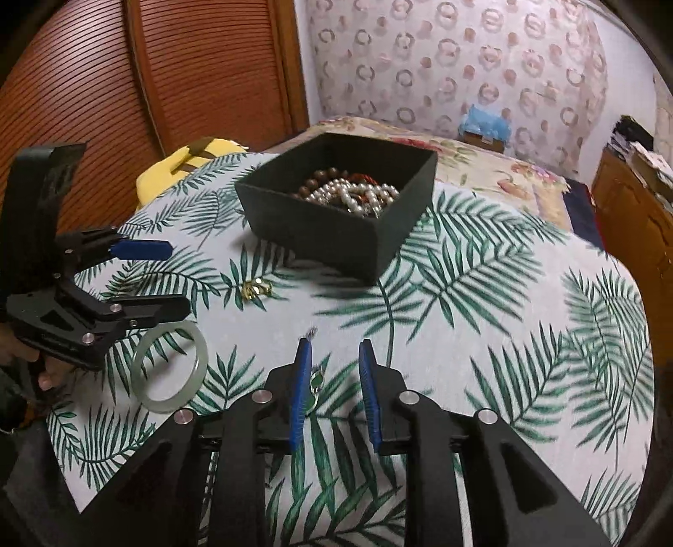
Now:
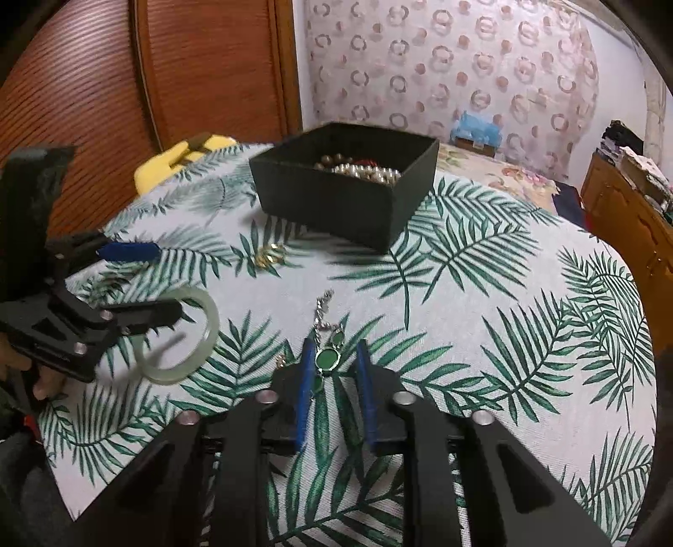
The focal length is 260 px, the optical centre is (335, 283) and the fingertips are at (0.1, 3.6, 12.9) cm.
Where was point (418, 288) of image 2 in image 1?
[405, 325]
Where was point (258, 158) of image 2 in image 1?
[245, 183]
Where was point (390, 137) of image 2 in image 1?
[387, 149]
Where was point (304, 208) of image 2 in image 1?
[292, 236]
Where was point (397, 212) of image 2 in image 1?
[385, 242]
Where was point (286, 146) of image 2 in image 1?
[282, 158]
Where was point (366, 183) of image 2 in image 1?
[350, 216]
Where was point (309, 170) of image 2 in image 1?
[293, 200]
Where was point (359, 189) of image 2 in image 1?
[344, 221]
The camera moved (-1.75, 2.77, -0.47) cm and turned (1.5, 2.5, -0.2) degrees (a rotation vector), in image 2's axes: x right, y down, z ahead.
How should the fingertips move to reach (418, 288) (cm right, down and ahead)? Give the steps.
Match in image 1: (405, 325)
Lens distortion: small
Without the rotation = (405, 325) rotated by (-1.5, -2.5, 0.2) degrees = (393, 332)
Disparity in y = 332 − 288 = 44 px
Pixels from centre = 332 − 283 = 49 px
Depth = (focal length × move down − pixels from centre × move ahead) ÷ disparity = (260 × 2.77 − 49 × (-0.47)) ÷ 44 = (720.2 − (-23.03)) ÷ 44 = 743.23 ÷ 44 = 16.9 cm
Right of the camera ≈ 5.6 cm
Down from the camera ≈ 0.3 cm
Offset = (right, down, depth) − fingertips = (5.6, 0.3, 16.9) − (0.1, 3.6, 12.9) = (5.5, -3.3, 4.0) cm
Is that point where the fingertips would close? no
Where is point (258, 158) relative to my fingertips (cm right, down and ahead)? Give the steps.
Match in image 1: (245, 183)
Lens distortion: too large to triangulate
Depth by eye ≈ 18.9 cm
Right of the camera ≈ -6.2 cm
Down from the camera ≈ -10.3 cm
Offset = (right, down, depth) − fingertips = (-6.2, -10.3, 18.9) − (0.1, 3.6, 12.9) = (-6.3, -13.9, 6.0) cm
Is that point where the fingertips would close? no
